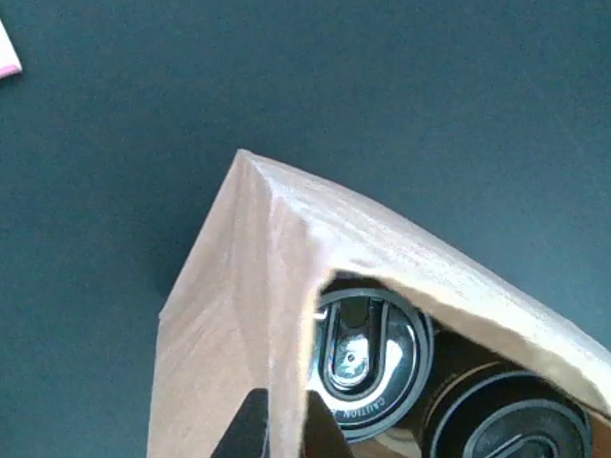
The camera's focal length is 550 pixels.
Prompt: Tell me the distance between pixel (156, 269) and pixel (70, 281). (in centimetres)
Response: Straight-line distance, pixel (156, 269) to pixel (70, 281): 5.6 centimetres.

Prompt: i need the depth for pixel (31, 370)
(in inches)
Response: Relative to the camera, pixel (31, 370) sits at a depth of 13.5 inches.

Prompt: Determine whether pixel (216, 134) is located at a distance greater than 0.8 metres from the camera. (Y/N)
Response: N

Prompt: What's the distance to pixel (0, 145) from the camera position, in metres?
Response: Relative to the camera, pixel (0, 145) sits at a depth of 0.351 metres.

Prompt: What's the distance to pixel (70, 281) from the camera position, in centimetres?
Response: Pixel (70, 281) appears at a camera distance of 35.3 centimetres.

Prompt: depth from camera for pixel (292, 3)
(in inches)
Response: In this image, the depth of pixel (292, 3) is roughly 16.2 inches.

